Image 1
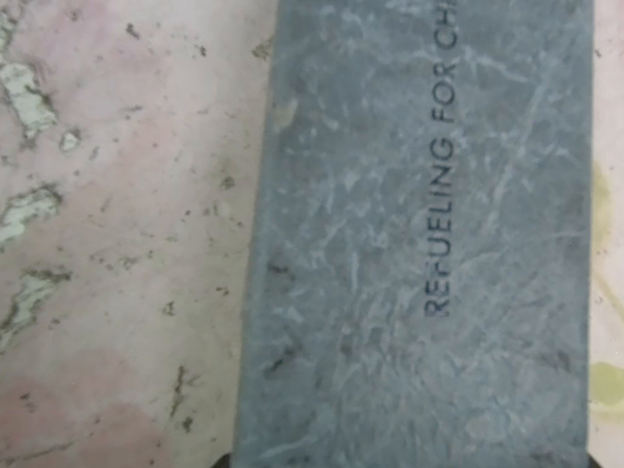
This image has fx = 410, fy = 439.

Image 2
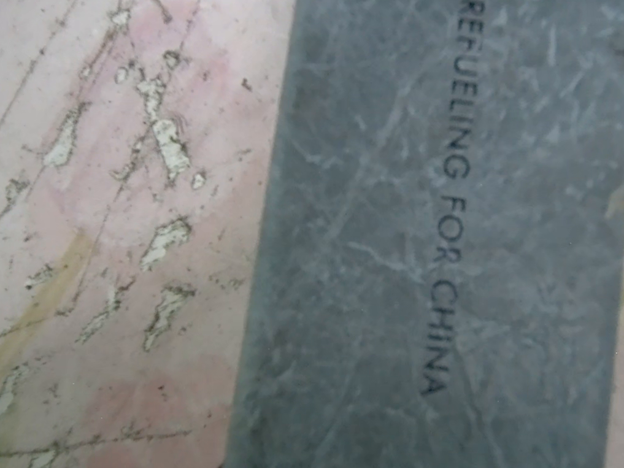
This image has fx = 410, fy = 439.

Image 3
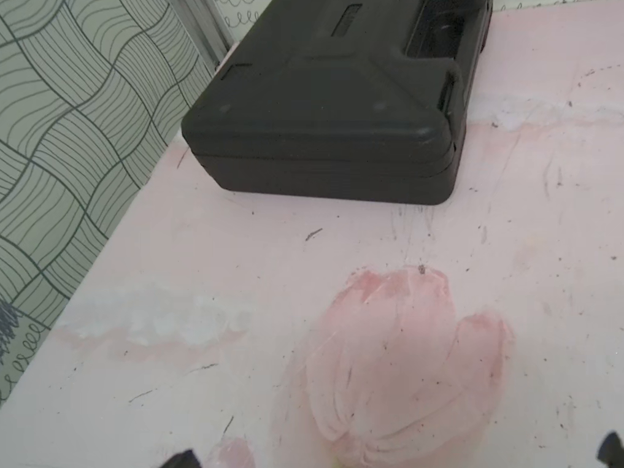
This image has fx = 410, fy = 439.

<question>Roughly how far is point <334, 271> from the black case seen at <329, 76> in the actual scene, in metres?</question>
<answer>0.119</answer>
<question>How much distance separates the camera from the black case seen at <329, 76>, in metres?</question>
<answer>0.276</answer>
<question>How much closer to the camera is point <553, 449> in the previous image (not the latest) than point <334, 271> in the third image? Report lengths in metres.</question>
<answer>0.208</answer>
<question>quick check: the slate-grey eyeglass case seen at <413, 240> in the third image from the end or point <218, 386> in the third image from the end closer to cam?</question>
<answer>slate-grey eyeglass case seen at <413, 240> in the third image from the end</answer>
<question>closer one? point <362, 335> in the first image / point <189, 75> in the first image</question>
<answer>point <362, 335> in the first image</answer>
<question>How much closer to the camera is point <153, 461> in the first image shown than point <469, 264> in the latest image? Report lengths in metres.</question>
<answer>0.128</answer>
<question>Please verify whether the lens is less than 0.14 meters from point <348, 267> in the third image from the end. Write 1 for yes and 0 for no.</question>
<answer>1</answer>
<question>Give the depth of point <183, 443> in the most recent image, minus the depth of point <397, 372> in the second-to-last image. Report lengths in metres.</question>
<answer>0.175</answer>
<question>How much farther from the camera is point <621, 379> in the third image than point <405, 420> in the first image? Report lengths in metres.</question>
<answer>0.097</answer>
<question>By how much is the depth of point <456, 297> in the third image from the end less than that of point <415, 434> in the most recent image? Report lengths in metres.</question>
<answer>0.121</answer>
